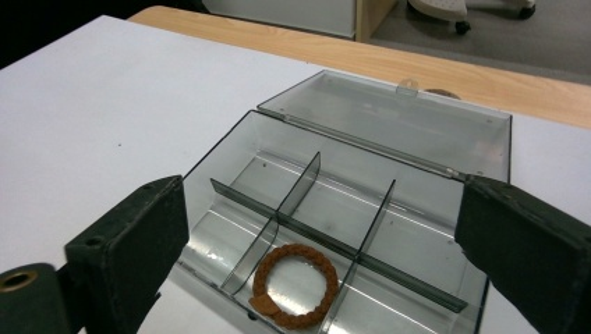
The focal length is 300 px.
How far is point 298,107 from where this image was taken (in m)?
0.253

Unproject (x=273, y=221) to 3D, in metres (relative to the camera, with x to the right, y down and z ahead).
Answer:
(-0.013, 0.036, 0.201)

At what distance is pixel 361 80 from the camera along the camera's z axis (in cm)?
31.6

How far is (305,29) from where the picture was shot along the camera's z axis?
153.7 cm

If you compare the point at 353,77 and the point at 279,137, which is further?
the point at 353,77

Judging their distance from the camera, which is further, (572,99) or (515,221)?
(572,99)

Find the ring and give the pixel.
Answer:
[293,285]

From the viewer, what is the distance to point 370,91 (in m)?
0.304

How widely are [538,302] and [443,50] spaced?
1610 millimetres

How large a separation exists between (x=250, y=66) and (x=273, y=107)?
5.60 inches

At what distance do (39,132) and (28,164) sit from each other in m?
0.050

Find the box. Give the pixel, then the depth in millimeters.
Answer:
(420, 139), 258 millimeters

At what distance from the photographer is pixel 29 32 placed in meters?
0.882

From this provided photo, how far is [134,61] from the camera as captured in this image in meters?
0.400

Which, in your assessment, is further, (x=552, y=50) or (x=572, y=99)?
(x=552, y=50)

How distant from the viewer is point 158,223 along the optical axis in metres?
0.074

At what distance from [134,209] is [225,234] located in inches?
6.13

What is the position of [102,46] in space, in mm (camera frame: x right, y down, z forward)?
(-281, -178, 439)

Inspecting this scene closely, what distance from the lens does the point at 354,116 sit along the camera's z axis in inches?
11.10
